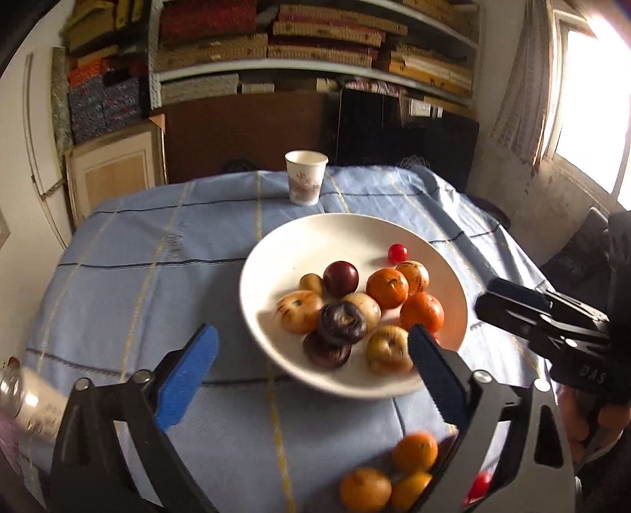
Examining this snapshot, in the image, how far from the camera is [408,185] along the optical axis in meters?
0.540

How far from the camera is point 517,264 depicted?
330 millimetres

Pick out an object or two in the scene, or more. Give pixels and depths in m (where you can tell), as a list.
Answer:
- dark wrinkled fruit (341,322): 0.193 m
- white bowl (316,237): 0.331 m
- bottle (24,399)
- paper cup (306,182): 0.395 m
- plum (340,278): 0.250 m
- cherry tomato (397,253): 0.305 m

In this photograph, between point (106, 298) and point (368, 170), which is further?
point (368, 170)

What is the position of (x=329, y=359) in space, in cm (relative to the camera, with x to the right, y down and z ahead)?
(1.5, 8.4, 19.2)

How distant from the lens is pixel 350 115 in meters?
1.017

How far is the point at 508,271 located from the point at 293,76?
4.133ft

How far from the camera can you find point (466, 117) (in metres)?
1.082

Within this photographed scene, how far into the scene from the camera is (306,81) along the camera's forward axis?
3.317 ft

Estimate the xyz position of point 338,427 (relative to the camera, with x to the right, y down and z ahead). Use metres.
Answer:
(0.022, 0.142, 0.170)

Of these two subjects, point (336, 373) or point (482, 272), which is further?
point (482, 272)

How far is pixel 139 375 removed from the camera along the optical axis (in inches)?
2.47

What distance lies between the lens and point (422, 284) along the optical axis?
0.258 meters

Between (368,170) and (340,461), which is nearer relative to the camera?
(340,461)

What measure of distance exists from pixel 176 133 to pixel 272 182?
86.0 centimetres

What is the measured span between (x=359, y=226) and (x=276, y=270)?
0.469 feet

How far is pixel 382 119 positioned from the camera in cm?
105.1

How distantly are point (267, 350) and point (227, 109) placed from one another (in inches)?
45.60
